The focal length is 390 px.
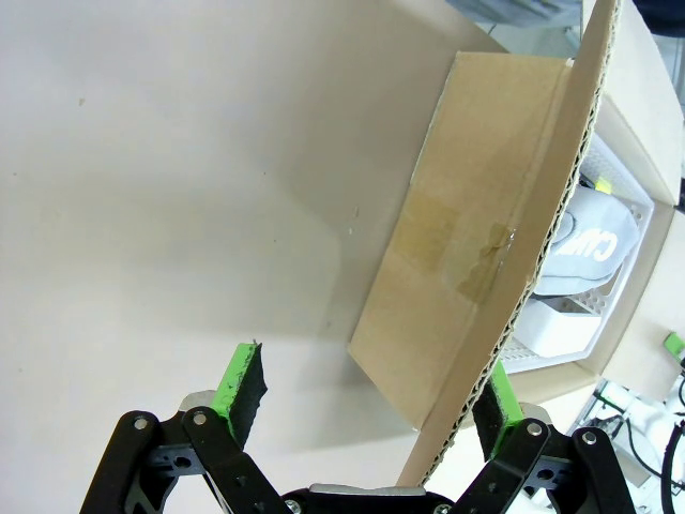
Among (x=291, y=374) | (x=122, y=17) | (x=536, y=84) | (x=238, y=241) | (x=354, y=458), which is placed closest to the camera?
(x=122, y=17)

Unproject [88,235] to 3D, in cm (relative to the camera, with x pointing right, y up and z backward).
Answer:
(-14.9, 1.6, -19.3)

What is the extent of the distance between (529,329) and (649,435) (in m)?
1.67

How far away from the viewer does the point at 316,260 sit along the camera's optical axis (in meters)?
0.28

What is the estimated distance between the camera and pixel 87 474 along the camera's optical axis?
0.807 ft

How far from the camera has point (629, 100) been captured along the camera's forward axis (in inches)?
8.55

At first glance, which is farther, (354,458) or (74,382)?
(354,458)

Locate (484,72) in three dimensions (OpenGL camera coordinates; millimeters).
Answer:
(95, 128, -229)

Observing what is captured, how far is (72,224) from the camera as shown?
0.610ft

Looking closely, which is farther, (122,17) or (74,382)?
(74,382)

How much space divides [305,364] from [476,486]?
24.6 cm

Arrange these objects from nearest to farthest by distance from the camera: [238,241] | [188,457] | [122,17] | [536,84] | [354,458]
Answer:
[188,457], [122,17], [536,84], [238,241], [354,458]

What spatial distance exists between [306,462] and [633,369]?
43.8 cm

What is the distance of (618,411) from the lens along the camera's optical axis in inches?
55.00

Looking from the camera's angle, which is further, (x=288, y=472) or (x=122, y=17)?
(x=288, y=472)

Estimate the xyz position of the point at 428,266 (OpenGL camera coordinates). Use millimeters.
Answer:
(57, -2, -256)

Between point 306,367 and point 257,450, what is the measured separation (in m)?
0.10

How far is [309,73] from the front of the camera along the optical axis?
219 mm

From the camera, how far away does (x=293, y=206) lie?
9.87 inches

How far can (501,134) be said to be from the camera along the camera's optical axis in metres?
0.21

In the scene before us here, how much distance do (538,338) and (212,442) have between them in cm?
34.4

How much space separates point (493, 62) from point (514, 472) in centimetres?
24.0

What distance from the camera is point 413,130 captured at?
10.62 inches
